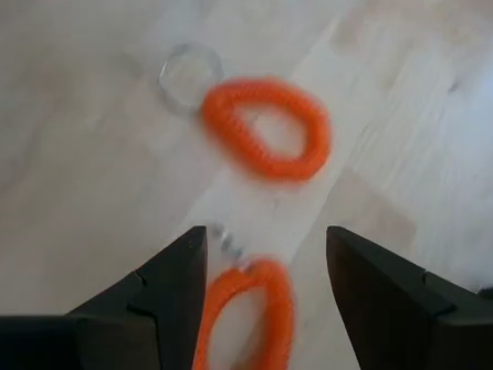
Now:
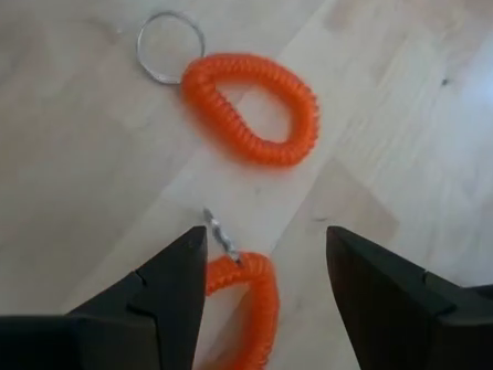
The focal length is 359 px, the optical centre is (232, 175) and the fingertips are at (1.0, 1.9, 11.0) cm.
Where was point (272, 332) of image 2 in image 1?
[292, 335]
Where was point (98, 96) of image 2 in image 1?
[129, 127]
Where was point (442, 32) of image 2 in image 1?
[449, 39]
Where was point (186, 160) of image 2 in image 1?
[210, 179]
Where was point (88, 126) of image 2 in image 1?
[122, 154]
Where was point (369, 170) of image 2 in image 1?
[384, 177]
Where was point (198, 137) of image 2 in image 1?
[220, 157]
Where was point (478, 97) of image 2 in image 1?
[488, 100]
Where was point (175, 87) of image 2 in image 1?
[196, 113]
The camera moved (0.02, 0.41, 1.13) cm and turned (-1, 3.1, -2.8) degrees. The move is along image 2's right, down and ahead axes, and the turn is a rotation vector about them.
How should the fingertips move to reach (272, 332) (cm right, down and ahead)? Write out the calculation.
Same point in image 1: (292, 335)
Lens distortion: small
Without the rotation = (292, 335) rotated by (1, -3.1, 2.8) degrees = (264, 329)
Shift in x = 264 − 272 = -8 px, too small to triangulate
Estimated depth ≈ 12.8 cm
Right of the camera = (x − centre x) × depth / focal length = (272 − 232) × 12.8 / 359 = 1.4 cm
Down from the camera = (y − centre y) × depth / focal length = (332 − 175) × 12.8 / 359 = 5.6 cm
Offset = (right, down, depth) − fingertips = (1.4, 5.6, 12.8) − (1.0, 1.9, 11.0) = (0.4, 3.7, 1.8) cm
Is that point where the fingertips would close? no
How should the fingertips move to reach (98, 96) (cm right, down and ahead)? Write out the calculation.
Same point in image 1: (129, 127)
Lens distortion: small
Without the rotation = (129, 127) rotated by (1, -3.1, 2.8) degrees = (110, 114)
Shift in y = 114 − 96 = 18 px
Pixels from centre = 114 − 175 = -61 px
Depth = (focal length × move down − pixels from centre × move ahead) / shift = (359 × 0.41 − (-61) × 1.13) / 18 = (147.19 − (-68.93)) / 18 = 216.12 / 18 = 12.0 cm
Right of the camera = (x − centre x) × depth / focal length = (98 − 232) × 12.0 / 359 = -4.5 cm
Down from the camera = (y − centre y) × depth / focal length = (96 − 175) × 12.0 / 359 = -2.6 cm
Offset = (right, down, depth) − fingertips = (-4.5, -2.6, 12.0) − (1.0, 1.9, 11.0) = (-5.5, -4.5, 1.0) cm
Is that point where the fingertips would close? no
